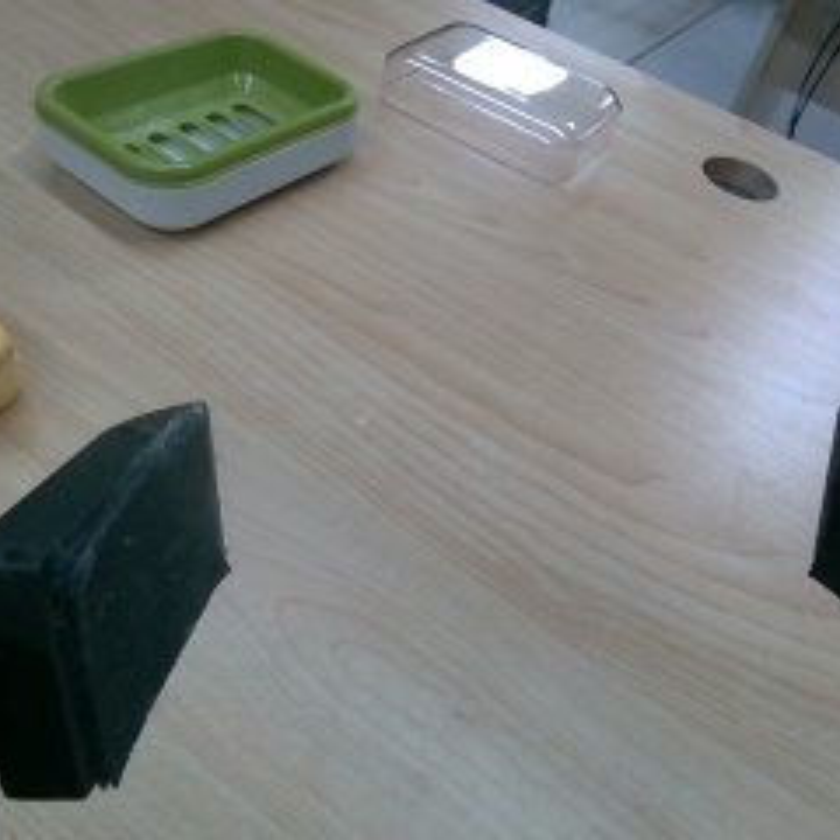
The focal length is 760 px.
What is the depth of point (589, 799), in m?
0.21
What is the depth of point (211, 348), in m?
0.29
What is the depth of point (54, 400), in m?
0.26
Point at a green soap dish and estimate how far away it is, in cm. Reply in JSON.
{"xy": [197, 120], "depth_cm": 37.4}
